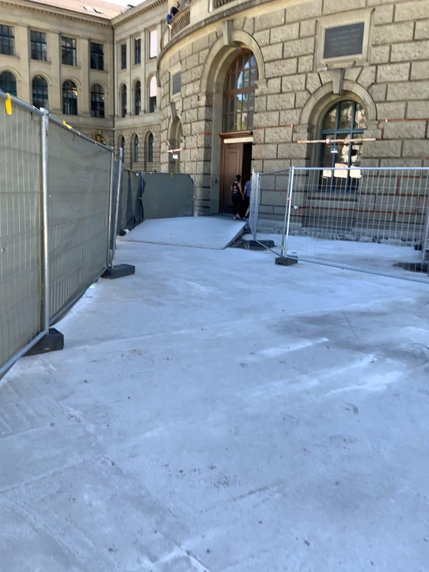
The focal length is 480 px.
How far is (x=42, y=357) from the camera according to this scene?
3900 mm

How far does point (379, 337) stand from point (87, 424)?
3.25m

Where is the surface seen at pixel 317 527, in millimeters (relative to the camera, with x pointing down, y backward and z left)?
(1063, -2090, -446)

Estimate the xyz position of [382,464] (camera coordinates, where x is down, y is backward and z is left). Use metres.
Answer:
(0.99, -2.61, -0.91)

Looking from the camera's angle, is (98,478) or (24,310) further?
(24,310)

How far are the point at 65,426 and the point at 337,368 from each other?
230 cm

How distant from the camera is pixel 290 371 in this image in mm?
3963

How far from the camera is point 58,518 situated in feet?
6.72

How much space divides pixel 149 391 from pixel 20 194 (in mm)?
1699

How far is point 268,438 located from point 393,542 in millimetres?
949

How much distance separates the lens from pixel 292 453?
8.79 feet

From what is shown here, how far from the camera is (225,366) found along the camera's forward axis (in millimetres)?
3982

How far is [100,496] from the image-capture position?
2.22m

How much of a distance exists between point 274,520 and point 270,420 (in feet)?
3.19

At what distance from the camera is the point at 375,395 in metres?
3.56

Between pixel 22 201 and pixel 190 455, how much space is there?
7.23 ft

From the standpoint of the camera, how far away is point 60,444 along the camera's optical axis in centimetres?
264

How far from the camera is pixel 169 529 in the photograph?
2027 mm

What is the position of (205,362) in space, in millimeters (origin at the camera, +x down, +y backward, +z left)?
(660, -4059, 84)
